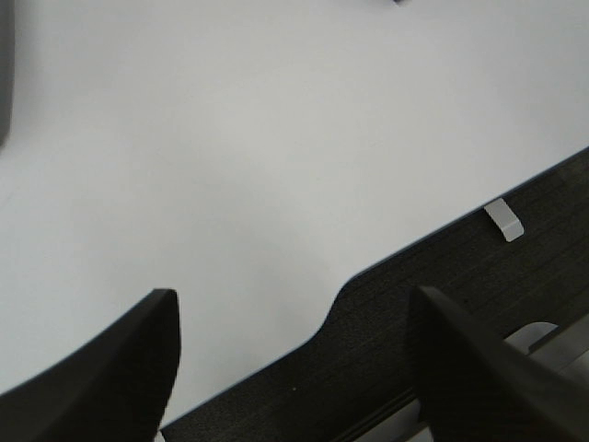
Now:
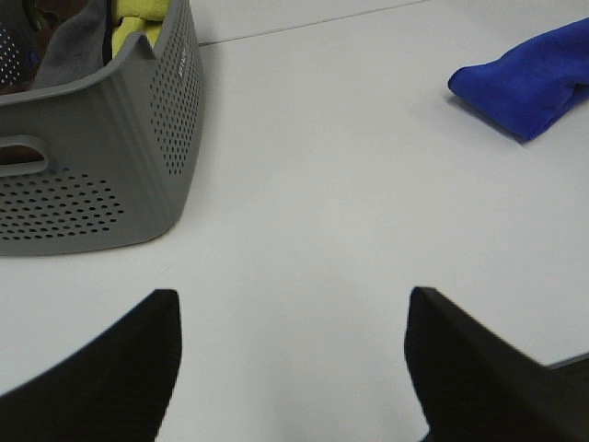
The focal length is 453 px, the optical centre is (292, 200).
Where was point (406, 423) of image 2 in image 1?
[302, 315]
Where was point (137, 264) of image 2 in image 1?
out of view
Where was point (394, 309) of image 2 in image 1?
[280, 205]
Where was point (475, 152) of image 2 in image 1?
[350, 14]
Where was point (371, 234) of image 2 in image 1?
[248, 124]
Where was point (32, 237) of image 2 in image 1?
out of view
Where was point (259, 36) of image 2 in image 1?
out of view
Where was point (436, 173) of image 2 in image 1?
[311, 43]
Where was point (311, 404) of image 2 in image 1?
[206, 319]
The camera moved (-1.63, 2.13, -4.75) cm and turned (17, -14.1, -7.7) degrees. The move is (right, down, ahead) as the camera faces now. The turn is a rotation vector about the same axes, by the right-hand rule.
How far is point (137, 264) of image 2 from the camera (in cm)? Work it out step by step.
In image 1: out of view, so can't triangulate
Estimated depth ≈ 44.1 cm
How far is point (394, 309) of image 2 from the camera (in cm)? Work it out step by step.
In image 1: (280, 205)
Lens distortion: small
With the camera's turn undone = (280, 205) rotated by (-17, 14.1, 7.7) degrees = (386, 352)
Shift in y = 352 − 309 = 43 px
Pixels from centre = 352 − 200 = 152 px
Depth = (focal length × move down − pixels from centre × move ahead) ÷ shift = (453 × 2.13 − 152 × (-4.75)) ÷ 43 = (964.89 − (-722)) ÷ 43 = 1686.89 ÷ 43 = 39.2 cm
